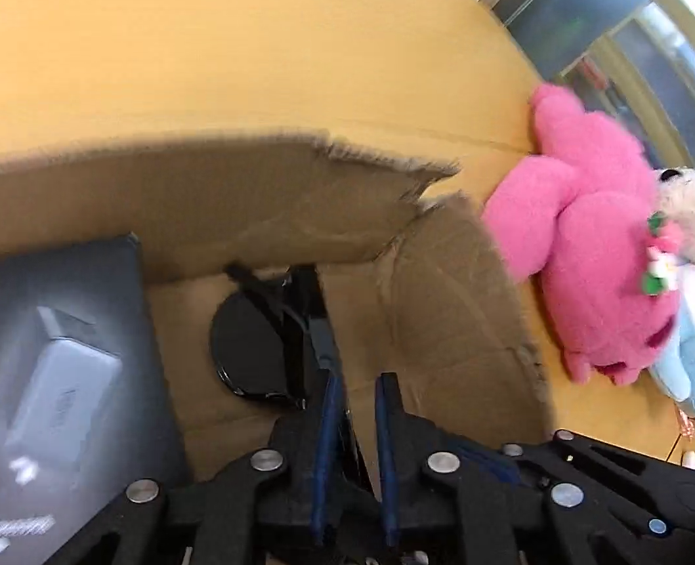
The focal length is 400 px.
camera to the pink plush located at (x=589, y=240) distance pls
24.8 centimeters

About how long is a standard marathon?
About 42.2 kilometres.

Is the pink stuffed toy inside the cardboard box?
No, it's outside the box.

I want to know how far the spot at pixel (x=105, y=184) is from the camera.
10.4 centimeters

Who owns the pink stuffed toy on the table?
Can't tell from the photo.

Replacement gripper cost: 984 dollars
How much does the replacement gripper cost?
The replacement gripper costs 984 dollars.

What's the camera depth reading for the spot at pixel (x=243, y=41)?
25.6 centimeters

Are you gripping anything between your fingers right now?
I can't be sure, but my fingers look open, with a black object in the box just beyond them.

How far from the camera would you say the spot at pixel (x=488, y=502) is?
6.3 centimeters

